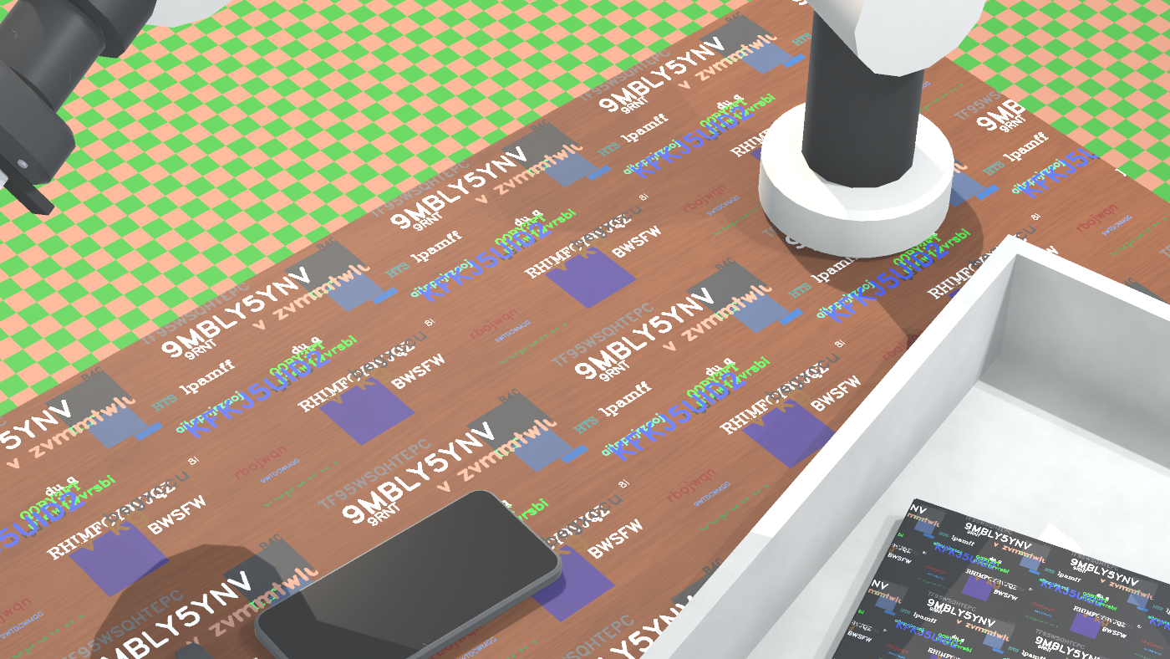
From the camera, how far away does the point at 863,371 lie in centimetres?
149.8

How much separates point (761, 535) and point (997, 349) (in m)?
0.24

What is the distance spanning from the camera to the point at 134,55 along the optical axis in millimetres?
2649

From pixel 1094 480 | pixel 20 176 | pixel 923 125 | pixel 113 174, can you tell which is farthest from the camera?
pixel 113 174

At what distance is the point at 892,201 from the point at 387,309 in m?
0.28

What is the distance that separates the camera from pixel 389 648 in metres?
1.35

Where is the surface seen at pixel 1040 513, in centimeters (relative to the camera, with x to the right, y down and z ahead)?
(22.9, 9.3, 142.3)

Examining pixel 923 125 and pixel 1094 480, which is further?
pixel 923 125

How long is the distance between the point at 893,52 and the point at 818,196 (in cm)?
11.1

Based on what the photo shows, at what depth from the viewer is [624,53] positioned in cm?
266.2

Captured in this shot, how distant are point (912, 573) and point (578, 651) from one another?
16.7 cm

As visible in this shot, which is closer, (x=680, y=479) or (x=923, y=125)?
(x=680, y=479)

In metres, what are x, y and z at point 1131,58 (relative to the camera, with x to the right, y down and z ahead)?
(0.514, -0.254, 2.665)

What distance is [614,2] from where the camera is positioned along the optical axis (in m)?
2.72

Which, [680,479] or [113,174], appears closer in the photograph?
[680,479]

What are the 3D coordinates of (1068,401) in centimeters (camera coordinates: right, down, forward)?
(25.3, 3.8, 148.0)

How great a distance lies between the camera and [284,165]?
8.334 ft

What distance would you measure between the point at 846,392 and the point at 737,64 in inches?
10.88

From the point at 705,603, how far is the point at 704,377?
232 mm

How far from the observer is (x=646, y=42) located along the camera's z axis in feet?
8.77

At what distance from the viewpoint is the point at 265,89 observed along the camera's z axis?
2.62m

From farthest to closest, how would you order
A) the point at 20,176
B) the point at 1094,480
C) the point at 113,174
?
the point at 113,174 → the point at 1094,480 → the point at 20,176

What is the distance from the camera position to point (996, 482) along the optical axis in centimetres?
143.8
